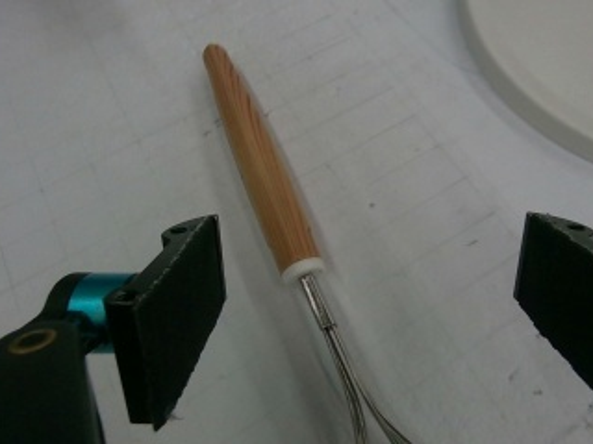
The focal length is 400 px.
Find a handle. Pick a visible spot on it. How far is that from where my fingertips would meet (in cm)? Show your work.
Where the fingertips would meet: pixel (359, 245), depth ≈ 11.2 cm
Handle: pixel (282, 221), depth ≈ 14.9 cm
Forward = object depth − fingertip depth = 14.9 − 11.2 = 3.7 cm
Right of the fingertips ≈ -2.5 cm
Down from the fingertips ≈ -0.7 cm
Straight-line distance = √(forward² + right² + down²) = √(3.7² + (-2.5)² + (-0.7)²) = 4.5 cm
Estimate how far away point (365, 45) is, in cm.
20.9
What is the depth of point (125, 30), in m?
0.220
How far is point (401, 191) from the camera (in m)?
0.176
